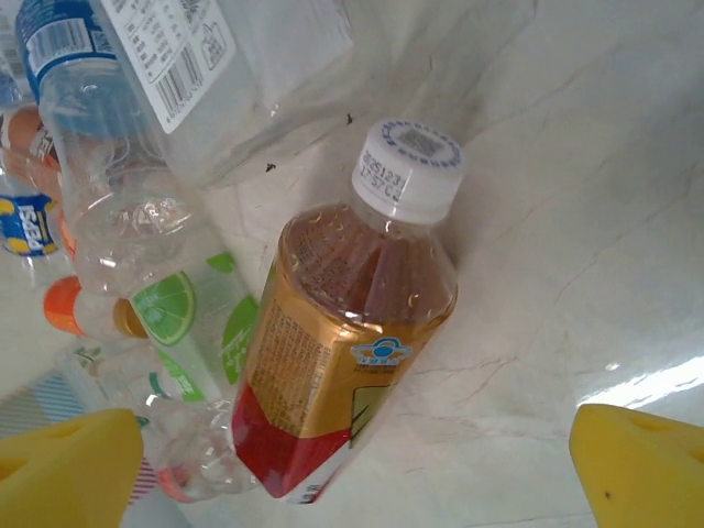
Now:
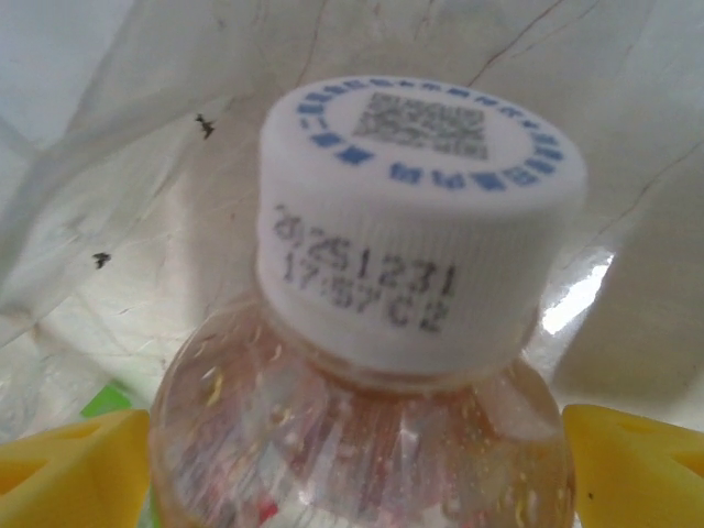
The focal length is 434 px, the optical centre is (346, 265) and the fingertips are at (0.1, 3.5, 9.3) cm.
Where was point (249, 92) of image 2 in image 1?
[376, 111]
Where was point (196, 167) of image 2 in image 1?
[335, 136]
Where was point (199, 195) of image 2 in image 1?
[331, 151]
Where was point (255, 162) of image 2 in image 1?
[363, 141]
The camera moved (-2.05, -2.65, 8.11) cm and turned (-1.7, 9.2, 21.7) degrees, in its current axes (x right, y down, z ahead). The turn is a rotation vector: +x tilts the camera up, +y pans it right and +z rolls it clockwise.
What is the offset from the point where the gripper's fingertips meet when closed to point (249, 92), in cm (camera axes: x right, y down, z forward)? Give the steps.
Same point in image 1: (376, 111)
Lens distortion: small, but the parallax is too slight for a reliable depth
Depth by eye ≈ 7.9 cm
Right of the camera = (x - centre x) * depth / focal length = (249 - 346) * 7.9 / 434 = -1.8 cm
Down from the camera = (y - centre y) * depth / focal length = (92 - 265) * 7.9 / 434 = -3.1 cm
From the fingertips = (right, down, depth) - fingertips = (-1.8, -3.1, 7.9) - (0.1, 3.5, 9.3) = (-1.9, -6.6, -1.4) cm
Between the fingers? no
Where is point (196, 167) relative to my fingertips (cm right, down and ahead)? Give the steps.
Same point in image 1: (335, 136)
Lens distortion: small
With the camera's turn undone = (335, 136) rotated by (1.7, -9.2, -21.7) degrees = (214, 146)
Disparity in y = 146 - 167 = -21 px
Pixels from centre = 146 - 265 = -119 px
Depth = (focal length * move down - pixels from centre * move ahead) / disparity = (434 * (-2.65) - (-119) * 8.11) / (-21) = (-1150.1 - (-965.09)) / (-21) = -185.01 / (-21) = 8.8 cm
Right of the camera = (x - centre x) * depth / focal length = (196 - 346) * 8.8 / 434 = -3.0 cm
Down from the camera = (y - centre y) * depth / focal length = (167 - 265) * 8.8 / 434 = -2.0 cm
From the fingertips = (right, down, depth) - fingertips = (-3.0, -2.0, 8.8) - (0.1, 3.5, 9.3) = (-3.1, -5.5, -0.5) cm
Between the fingers? no
